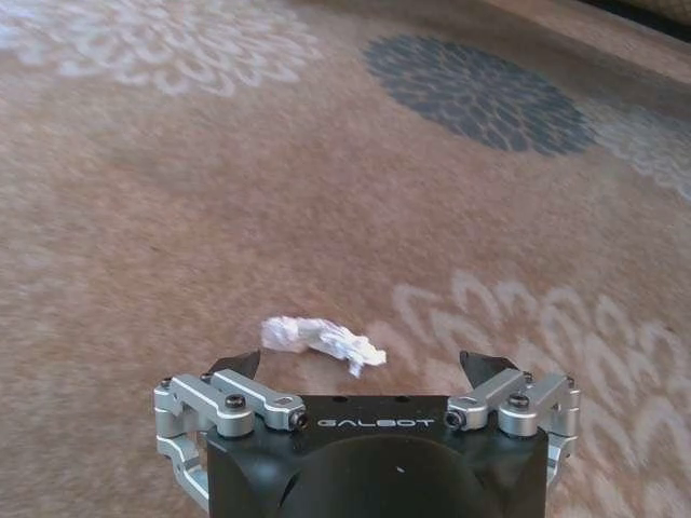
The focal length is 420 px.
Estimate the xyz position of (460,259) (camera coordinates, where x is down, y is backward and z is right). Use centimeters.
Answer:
(-0.2, -36.8, 10.5)

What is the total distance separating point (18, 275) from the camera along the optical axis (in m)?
0.263

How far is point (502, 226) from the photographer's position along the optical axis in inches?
16.41

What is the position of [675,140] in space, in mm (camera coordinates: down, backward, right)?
(-199, -685, 550)

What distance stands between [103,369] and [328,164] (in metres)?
0.273

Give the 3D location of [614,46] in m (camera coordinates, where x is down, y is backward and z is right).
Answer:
(-0.538, -1.041, 0.685)

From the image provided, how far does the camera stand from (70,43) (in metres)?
0.466

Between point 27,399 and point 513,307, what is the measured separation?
331 mm

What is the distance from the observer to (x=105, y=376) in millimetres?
234

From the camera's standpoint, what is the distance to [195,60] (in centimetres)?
50.4

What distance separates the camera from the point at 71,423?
0.214 m

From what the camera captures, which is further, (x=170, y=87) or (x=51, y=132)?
(x=170, y=87)

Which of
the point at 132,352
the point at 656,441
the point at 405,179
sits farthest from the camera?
the point at 405,179

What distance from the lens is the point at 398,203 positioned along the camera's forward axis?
404 mm

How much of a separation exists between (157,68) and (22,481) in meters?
0.431

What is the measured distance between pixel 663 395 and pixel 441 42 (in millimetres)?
669

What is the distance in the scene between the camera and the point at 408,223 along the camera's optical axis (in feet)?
1.267

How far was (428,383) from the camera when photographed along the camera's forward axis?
10.91 inches

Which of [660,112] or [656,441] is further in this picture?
[660,112]

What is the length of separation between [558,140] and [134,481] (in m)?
0.623

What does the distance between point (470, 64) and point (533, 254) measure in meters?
0.461

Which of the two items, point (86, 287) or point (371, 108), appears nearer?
point (86, 287)

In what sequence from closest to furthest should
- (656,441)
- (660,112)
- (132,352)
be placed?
(132,352)
(656,441)
(660,112)
